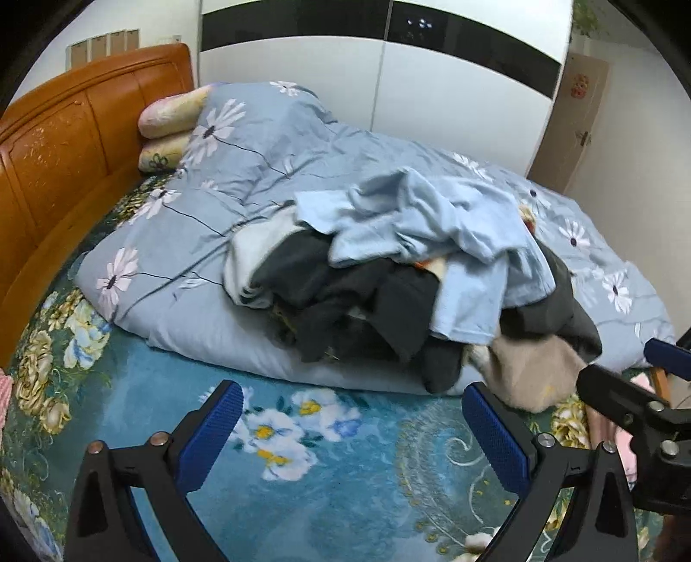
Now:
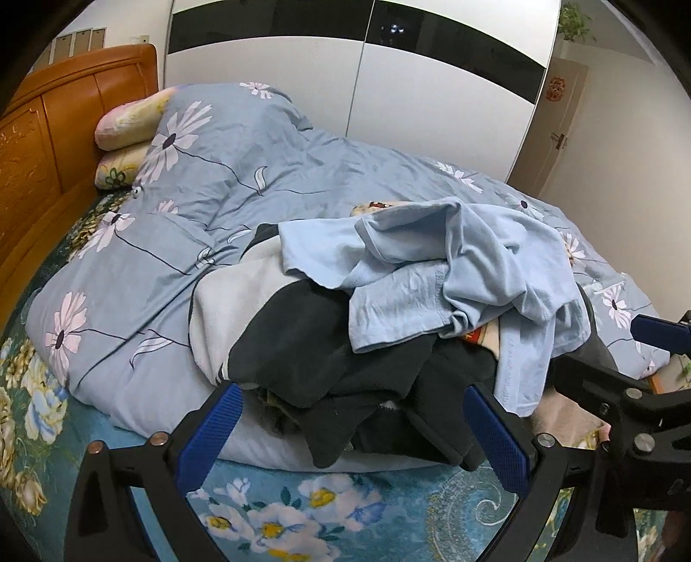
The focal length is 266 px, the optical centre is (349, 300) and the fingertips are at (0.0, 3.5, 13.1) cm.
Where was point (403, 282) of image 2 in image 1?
[369, 224]
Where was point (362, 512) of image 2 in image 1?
[341, 425]
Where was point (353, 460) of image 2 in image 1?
[337, 372]
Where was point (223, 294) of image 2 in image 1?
[251, 239]
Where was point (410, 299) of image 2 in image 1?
[373, 234]
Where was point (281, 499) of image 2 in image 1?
[276, 406]
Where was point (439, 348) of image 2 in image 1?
[396, 271]
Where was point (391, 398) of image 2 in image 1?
[356, 302]
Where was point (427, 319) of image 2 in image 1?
[383, 246]
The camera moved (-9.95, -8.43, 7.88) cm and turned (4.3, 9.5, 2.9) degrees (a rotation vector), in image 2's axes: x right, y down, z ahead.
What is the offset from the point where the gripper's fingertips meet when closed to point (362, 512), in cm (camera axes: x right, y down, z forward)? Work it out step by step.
In image 1: (341, 425)
Lens distortion: too large to triangulate
Depth ~ 22.1 cm
Right of the camera ~ 1.4 cm
Down from the camera ~ 23.0 cm
From the fingertips = (right, down, depth) - fingertips = (1.4, 23.0, 22.1) - (0.0, 3.5, 13.1) = (1.4, 19.5, 9.0) cm
Between the fingers? no
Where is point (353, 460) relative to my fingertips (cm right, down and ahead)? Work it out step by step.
In image 1: (337, 372)
Lens distortion: too large to triangulate
Depth ~ 23.7 cm
Right of the camera ~ 0.4 cm
Down from the camera ~ 16.4 cm
From the fingertips = (right, down, depth) - fingertips = (0.4, 16.4, 23.7) - (0.0, 3.5, 13.1) = (0.4, 12.9, 10.6) cm
Between the fingers? no
